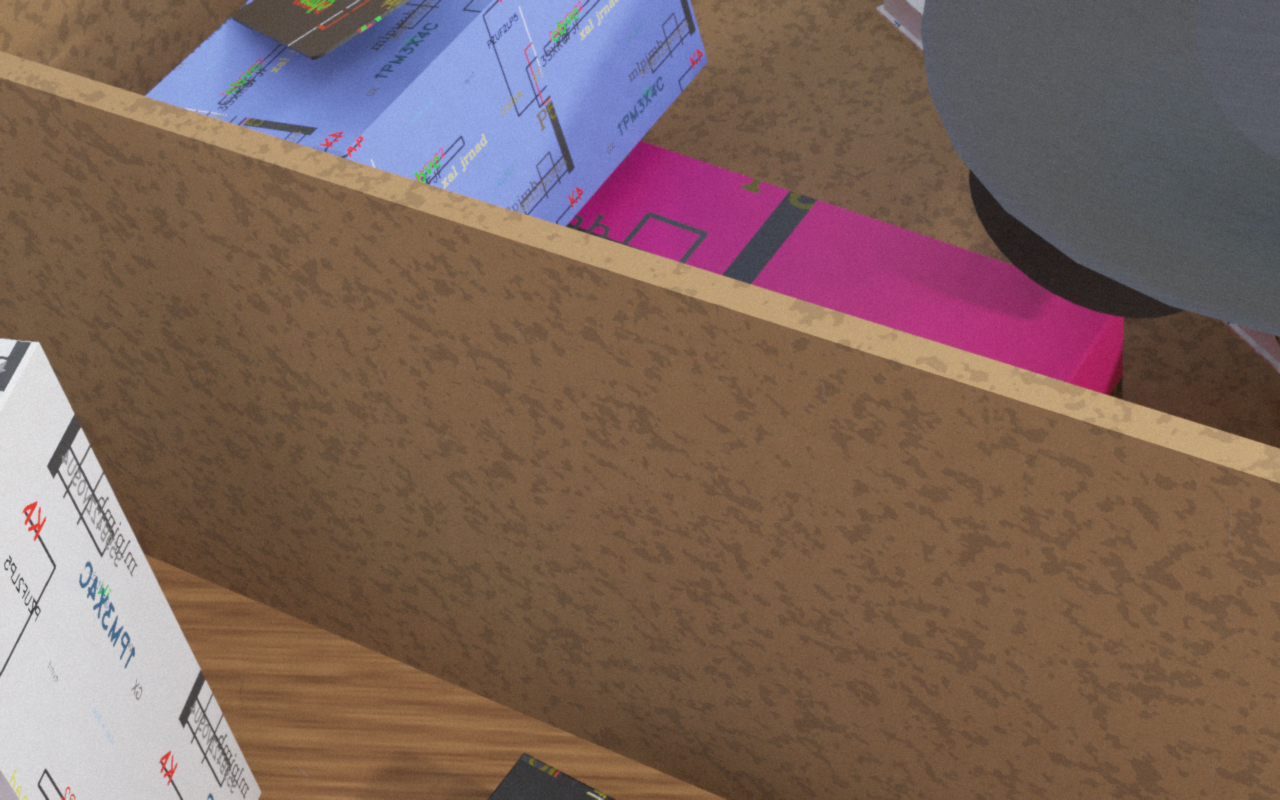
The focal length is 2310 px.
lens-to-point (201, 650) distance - 57.2 cm
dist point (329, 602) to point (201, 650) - 3.9 cm
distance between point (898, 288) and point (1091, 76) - 10.1 cm
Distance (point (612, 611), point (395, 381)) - 6.8 cm
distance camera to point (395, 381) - 46.3 cm
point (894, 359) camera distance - 37.3 cm
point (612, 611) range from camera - 48.5 cm
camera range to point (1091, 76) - 47.5 cm
